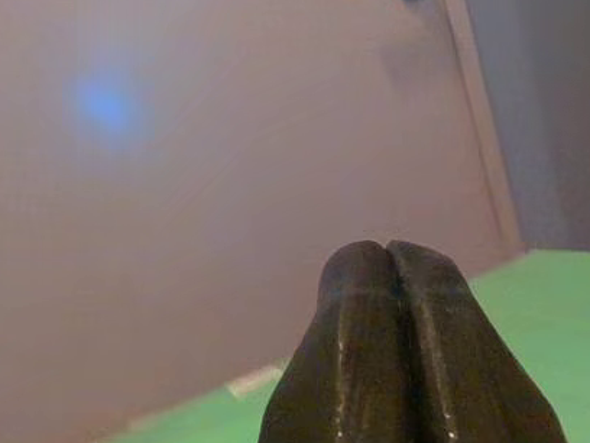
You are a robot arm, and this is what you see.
Which is at less depth: the point at (x=519, y=120) or the point at (x=355, y=319)? Answer in JSON. Answer: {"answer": "point at (x=355, y=319)"}
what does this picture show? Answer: A dark two-fingered gripper with its fingers together in front of a large pale, door-like panel, with a green surface below and a grey area at the right.
What's the depth to the pale door located at (x=168, y=87)? Give it in inches. Answer in JSON. Answer: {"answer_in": 33.6}
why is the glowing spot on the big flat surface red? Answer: It isn't red, the glowing spot is blue.
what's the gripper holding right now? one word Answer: Nothing
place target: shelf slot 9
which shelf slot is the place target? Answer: The place target is shelf slot 9.
